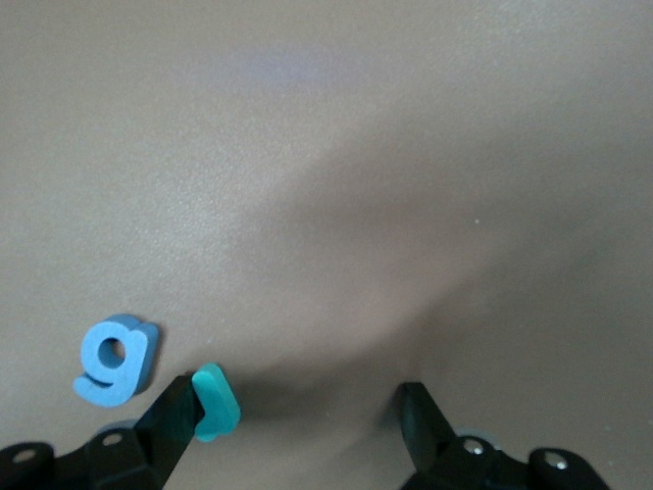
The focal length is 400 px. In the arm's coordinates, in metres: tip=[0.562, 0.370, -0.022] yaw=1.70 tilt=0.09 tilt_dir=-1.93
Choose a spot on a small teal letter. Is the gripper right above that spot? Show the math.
Small teal letter: at (216, 401)
Going straight down, the gripper lands at: (302, 390)
Gap right in the picture ≈ -0.029 m
Gap up in the picture ≈ 0.006 m (measured parallel to the ground, though from here the point appears below the landing spot)
Picture right, in the arm's axes = (cos(yaw), sin(yaw)) = (cos(1.70), sin(1.70)) = (-0.129, 0.992)
Picture up, in the arm's axes = (-sin(yaw), cos(yaw)) = (-0.992, -0.129)
Move = gap right × picture right + gap up × picture up = -0.029 × (-0.129, 0.992) + 0.006 × (-0.992, -0.129) = (-0.002, -0.030) m
New position = tip + move = (0.562, 0.370) + (-0.002, -0.030) = (0.560, 0.340) m
Distance to move = √((-0.002)² + (-0.030)²) = 0.030 m
Lined up (within 0.02 m)? 0.030 ≥ 0.02, so no
